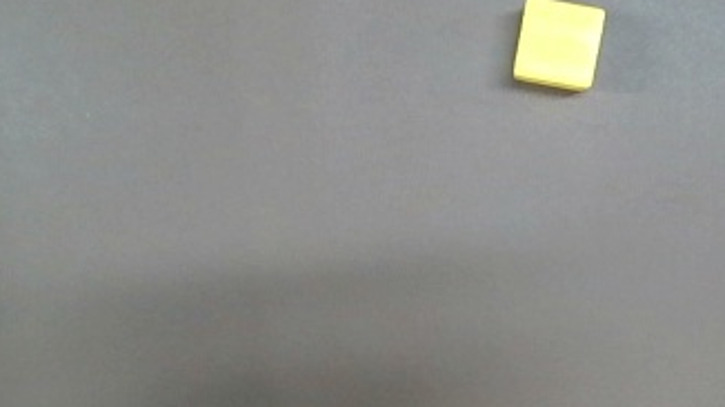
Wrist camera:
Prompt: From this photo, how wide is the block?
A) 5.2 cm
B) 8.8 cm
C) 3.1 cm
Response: A)

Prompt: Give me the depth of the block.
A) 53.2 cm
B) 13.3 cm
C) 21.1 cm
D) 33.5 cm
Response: A)

